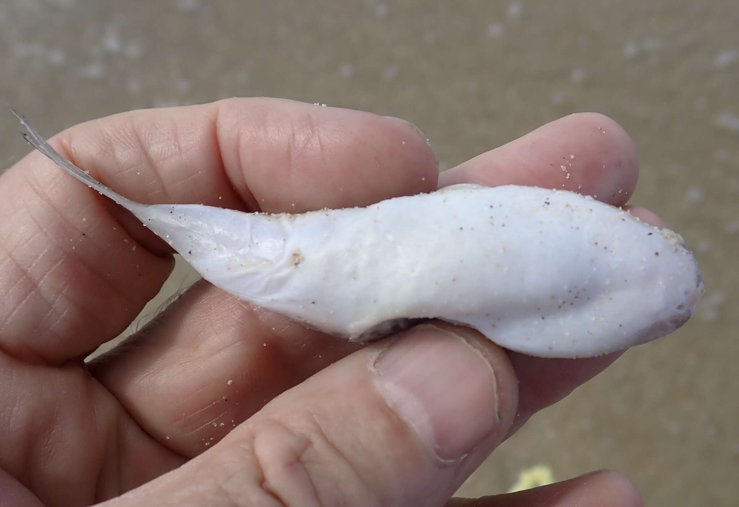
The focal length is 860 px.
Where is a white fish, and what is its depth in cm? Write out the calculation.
Position in the image: (445, 265)
Opposite edges: (32, 140), (699, 290)
Size in pixels = sqrt((699 - 32)**2 + (290 - 140)**2) = 684 px
True size ~ 9.0 cm
Distance = focal length * true size / size in pixels = 860 * 9.0 / 684 = 11.3 cm
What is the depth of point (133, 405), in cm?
13.5
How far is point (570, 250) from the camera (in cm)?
11.1
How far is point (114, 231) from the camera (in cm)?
12.9
